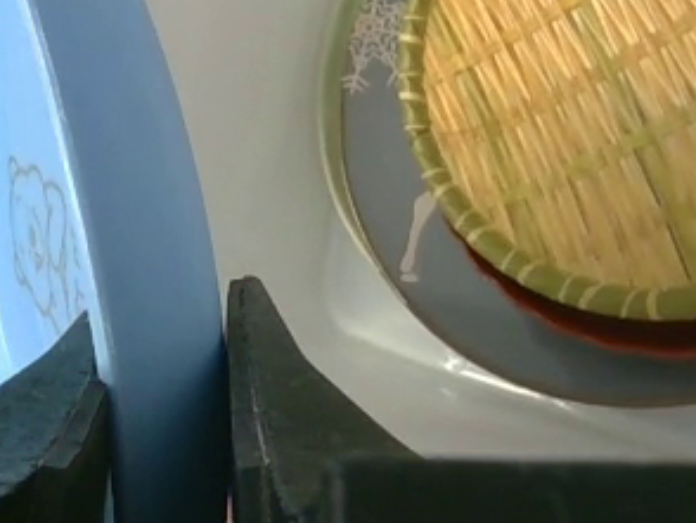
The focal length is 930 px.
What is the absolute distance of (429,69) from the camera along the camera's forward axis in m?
0.346

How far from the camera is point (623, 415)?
345 mm

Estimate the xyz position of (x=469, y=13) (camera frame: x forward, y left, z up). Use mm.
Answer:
(340, -44, 90)

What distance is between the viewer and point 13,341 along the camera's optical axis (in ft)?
0.720

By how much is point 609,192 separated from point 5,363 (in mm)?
196

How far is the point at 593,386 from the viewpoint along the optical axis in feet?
1.042

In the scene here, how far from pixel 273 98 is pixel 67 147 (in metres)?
0.313

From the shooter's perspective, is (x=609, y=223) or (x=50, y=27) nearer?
(x=50, y=27)

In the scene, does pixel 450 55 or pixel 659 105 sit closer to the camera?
pixel 659 105

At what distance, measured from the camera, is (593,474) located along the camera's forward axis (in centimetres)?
3.6

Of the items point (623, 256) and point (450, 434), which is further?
point (450, 434)

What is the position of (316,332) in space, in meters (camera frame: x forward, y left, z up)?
(0.429, 0.016, -0.032)

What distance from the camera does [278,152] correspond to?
412 mm

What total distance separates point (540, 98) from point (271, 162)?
12.9cm

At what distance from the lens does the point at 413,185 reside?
13.93 inches

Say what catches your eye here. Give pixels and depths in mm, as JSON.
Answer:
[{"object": "yellow woven disc", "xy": [687, 20], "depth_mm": 301}, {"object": "grey plate", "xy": [391, 185], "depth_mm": 361}]

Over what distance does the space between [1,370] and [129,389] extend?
0.462ft

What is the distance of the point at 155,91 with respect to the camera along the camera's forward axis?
109 mm
